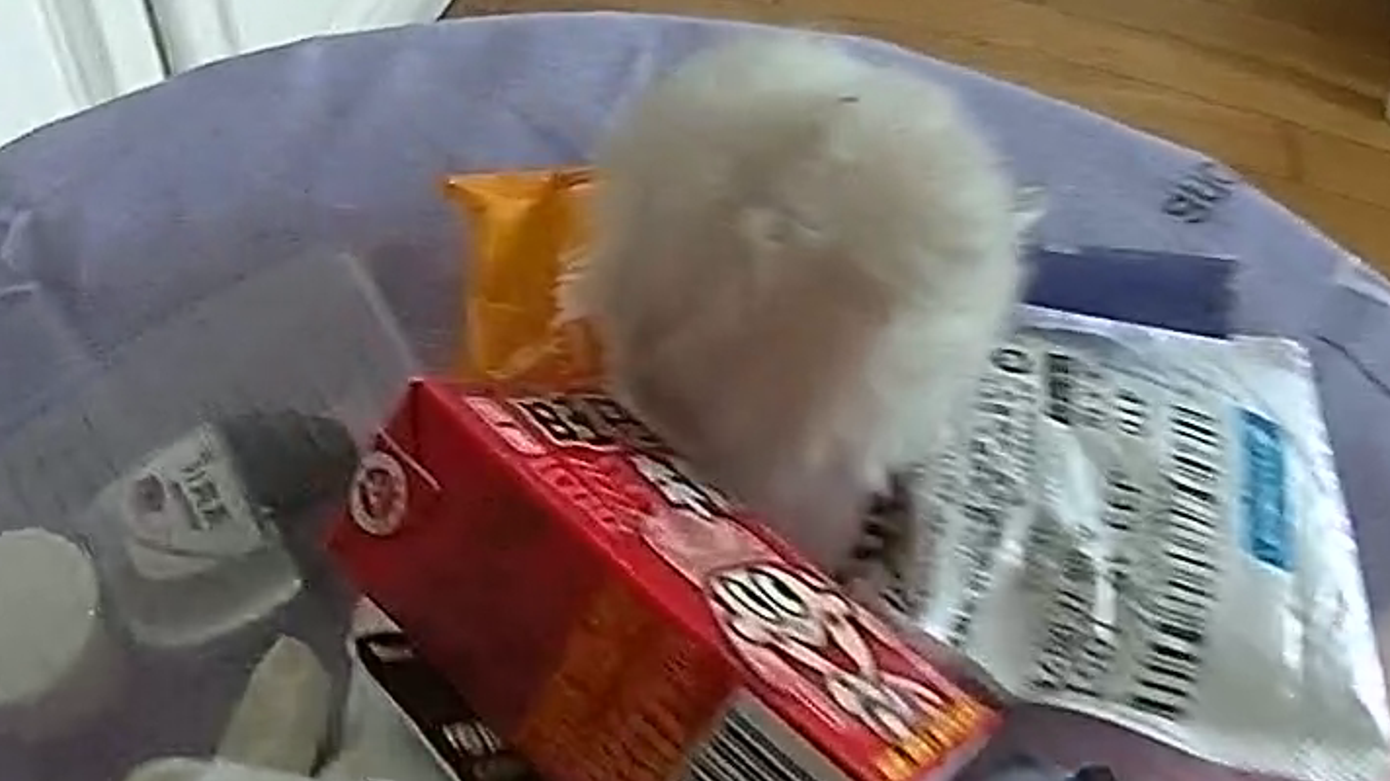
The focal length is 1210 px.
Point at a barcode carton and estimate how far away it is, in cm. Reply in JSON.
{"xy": [664, 658], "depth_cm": 13.7}
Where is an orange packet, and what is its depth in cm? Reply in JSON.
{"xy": [524, 217], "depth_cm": 22.5}
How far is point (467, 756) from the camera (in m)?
0.145
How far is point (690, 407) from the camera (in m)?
0.175
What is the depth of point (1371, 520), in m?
0.212
